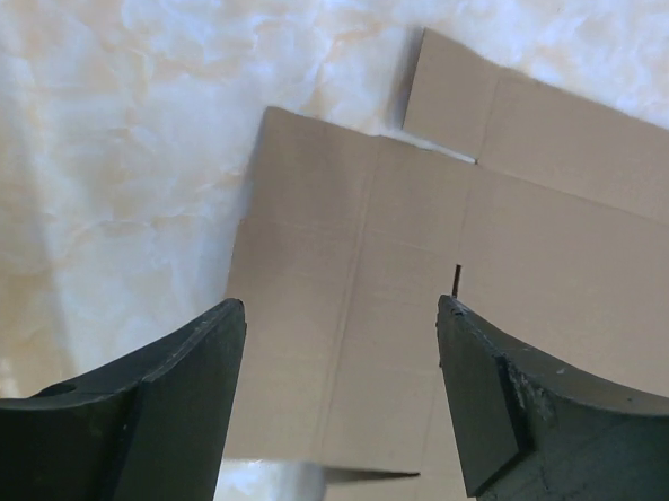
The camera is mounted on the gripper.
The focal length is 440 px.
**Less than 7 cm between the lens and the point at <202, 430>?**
no

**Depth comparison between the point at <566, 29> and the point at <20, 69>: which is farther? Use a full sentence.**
Checking the point at <566, 29> against the point at <20, 69>, the farther from the camera turns out to be the point at <566, 29>.

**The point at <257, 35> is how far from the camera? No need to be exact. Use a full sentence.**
From the viewpoint of this photo, the point at <257, 35> is 22 cm away.

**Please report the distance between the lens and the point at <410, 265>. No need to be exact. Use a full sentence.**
The camera is separated from the point at <410, 265> by 26 cm.

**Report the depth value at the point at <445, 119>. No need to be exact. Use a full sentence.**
Measured from the camera, the point at <445, 119> is 25 cm away.

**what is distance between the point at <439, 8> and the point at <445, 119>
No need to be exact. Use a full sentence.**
The 3D distance between the point at <439, 8> and the point at <445, 119> comes to 6 cm.

